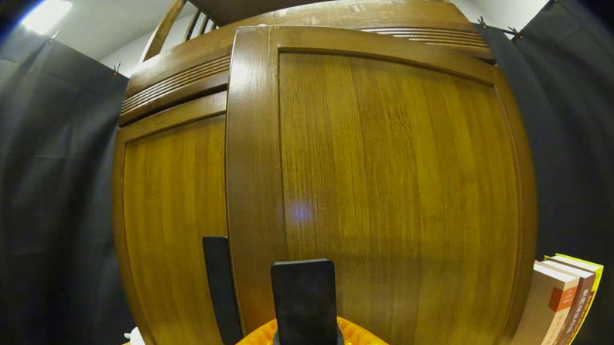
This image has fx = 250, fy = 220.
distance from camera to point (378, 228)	185 mm.
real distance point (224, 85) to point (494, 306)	448 mm.
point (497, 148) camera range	200 mm.
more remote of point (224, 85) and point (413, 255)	Point (224, 85).
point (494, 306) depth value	174 mm.
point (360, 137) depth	194 mm.
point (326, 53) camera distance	203 mm.
